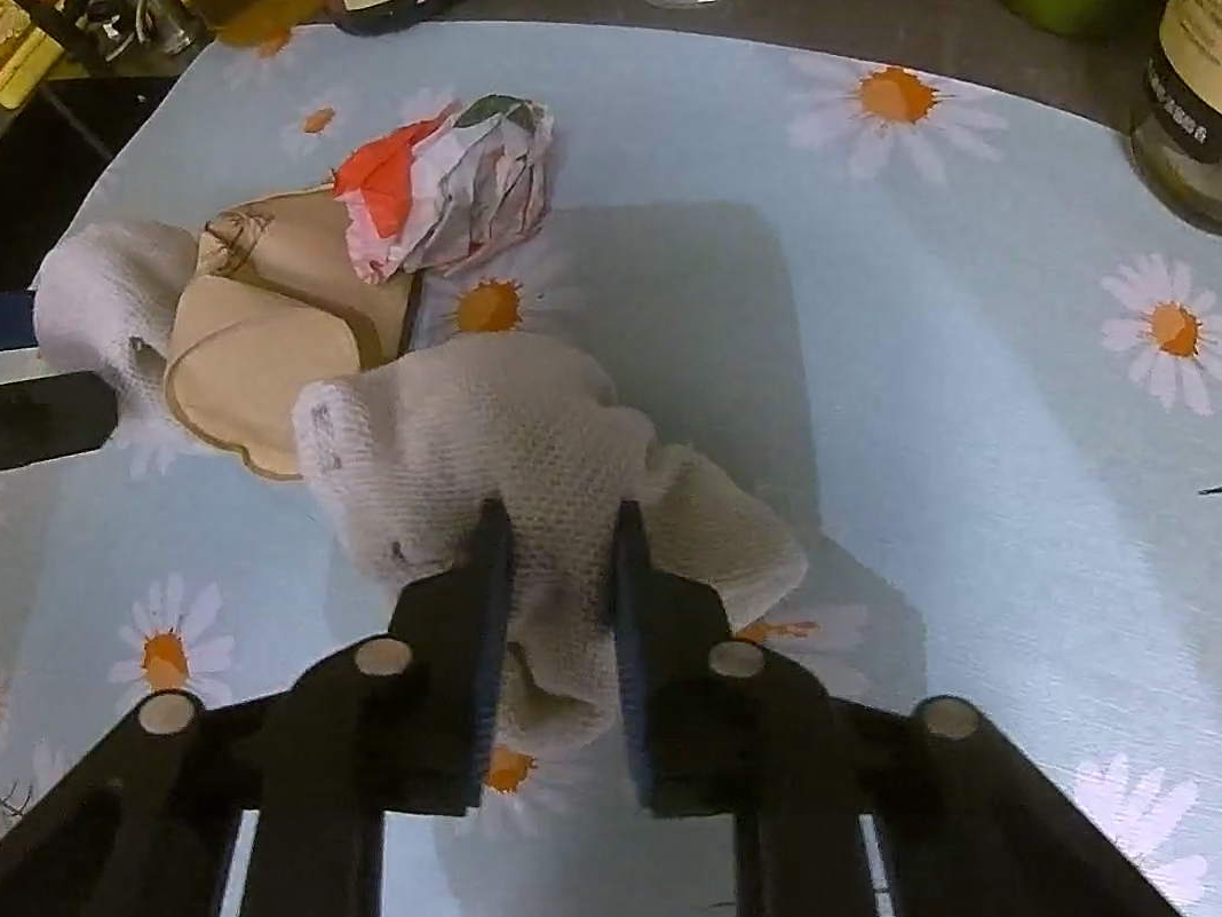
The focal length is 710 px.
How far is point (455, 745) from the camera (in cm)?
6.8
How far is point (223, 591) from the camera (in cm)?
18.1
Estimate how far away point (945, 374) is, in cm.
13.9
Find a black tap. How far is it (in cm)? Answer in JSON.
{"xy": [44, 17], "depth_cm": 49.2}
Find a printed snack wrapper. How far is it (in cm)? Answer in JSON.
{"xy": [437, 194], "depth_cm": 16.7}
